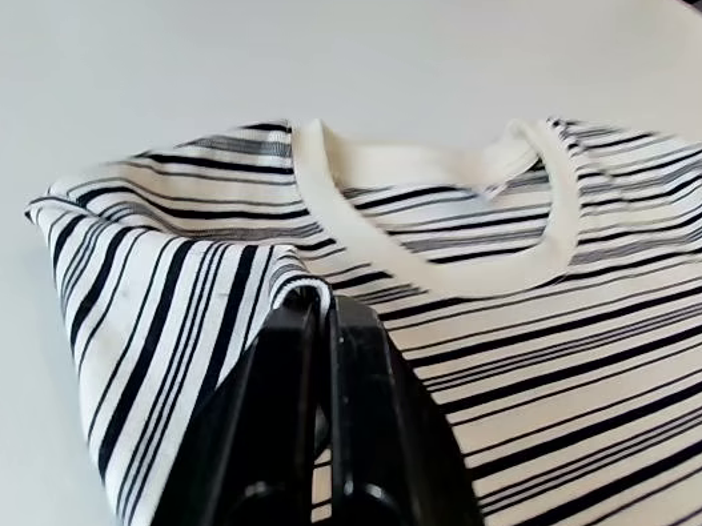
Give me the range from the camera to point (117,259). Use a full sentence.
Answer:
The range from the camera to point (117,259) is 11.9 cm.
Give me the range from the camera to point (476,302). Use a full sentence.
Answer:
The range from the camera to point (476,302) is 16.7 cm.
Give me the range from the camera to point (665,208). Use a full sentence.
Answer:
The range from the camera to point (665,208) is 23.3 cm.
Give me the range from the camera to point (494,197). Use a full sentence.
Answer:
The range from the camera to point (494,197) is 20.5 cm.
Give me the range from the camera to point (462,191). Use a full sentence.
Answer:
The range from the camera to point (462,191) is 20.1 cm.
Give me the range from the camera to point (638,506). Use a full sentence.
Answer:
The range from the camera to point (638,506) is 13.3 cm.
